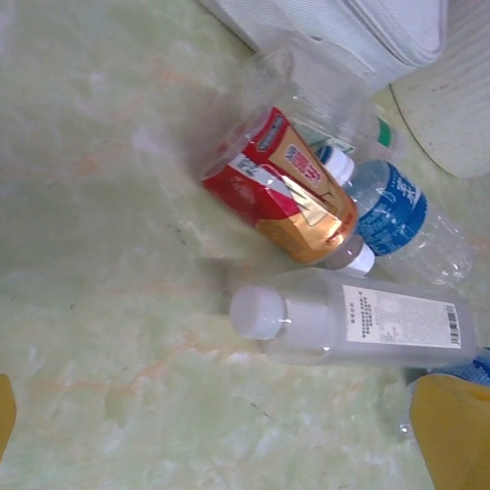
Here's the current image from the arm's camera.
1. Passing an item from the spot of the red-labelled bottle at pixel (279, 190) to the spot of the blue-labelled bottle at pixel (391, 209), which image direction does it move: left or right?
Right.
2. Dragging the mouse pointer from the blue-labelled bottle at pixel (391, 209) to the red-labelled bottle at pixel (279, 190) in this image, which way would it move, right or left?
Left.
